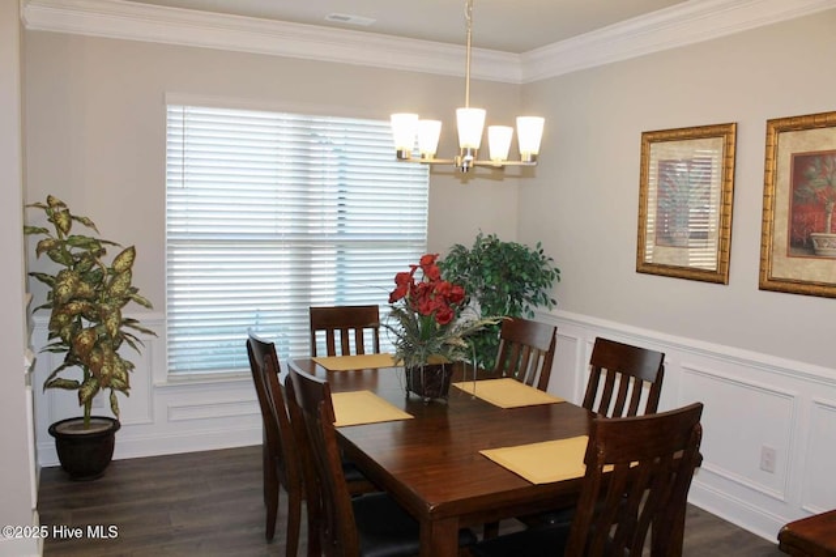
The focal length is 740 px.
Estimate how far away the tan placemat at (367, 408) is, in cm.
286.7
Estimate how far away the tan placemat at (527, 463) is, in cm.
236.3
